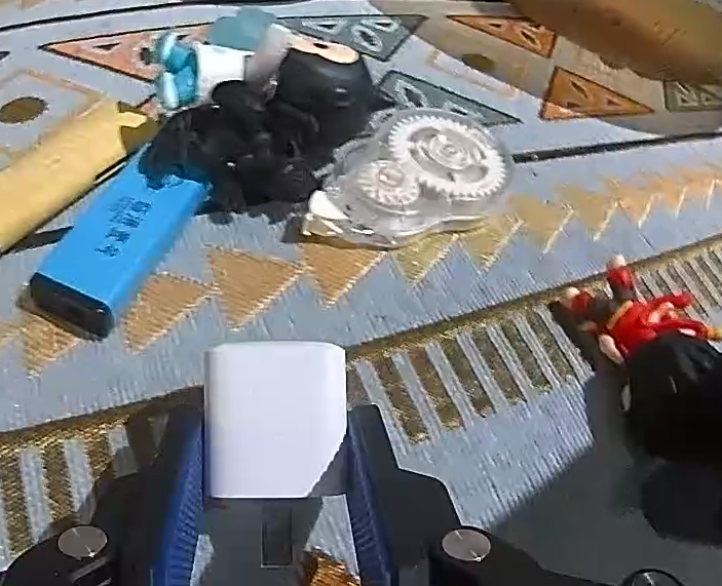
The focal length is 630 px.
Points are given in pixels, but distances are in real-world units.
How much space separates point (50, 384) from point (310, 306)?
7.1 cm

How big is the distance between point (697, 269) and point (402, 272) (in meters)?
0.13

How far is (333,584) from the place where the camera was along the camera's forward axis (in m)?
0.13

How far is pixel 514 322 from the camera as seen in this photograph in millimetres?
184

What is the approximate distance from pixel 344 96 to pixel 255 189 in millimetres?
39

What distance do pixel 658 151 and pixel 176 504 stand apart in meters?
0.27

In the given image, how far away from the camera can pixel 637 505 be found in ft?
0.51

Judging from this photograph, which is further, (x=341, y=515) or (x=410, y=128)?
(x=410, y=128)

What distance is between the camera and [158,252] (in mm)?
161

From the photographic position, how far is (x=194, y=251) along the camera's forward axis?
172 mm

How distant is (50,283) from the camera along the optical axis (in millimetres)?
141

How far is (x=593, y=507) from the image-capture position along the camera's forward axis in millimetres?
152

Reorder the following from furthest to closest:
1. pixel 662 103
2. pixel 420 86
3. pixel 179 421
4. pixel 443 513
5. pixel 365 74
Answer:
pixel 662 103, pixel 420 86, pixel 365 74, pixel 179 421, pixel 443 513

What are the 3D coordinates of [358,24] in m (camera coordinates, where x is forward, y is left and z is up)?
(0.279, -0.002, 0.126)

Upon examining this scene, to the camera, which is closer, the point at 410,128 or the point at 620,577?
the point at 620,577

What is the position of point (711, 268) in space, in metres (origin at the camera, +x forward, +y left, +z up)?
(0.226, -0.142, 0.008)

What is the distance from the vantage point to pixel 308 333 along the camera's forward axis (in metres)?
0.17

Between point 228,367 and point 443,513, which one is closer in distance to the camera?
point 443,513

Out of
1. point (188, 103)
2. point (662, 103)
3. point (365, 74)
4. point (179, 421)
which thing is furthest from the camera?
point (662, 103)

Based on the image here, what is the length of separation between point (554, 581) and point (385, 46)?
0.796 ft

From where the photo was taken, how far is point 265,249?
0.18 meters

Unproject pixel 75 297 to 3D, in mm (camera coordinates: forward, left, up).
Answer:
(142, 69, -1)

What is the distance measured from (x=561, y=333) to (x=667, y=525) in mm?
67
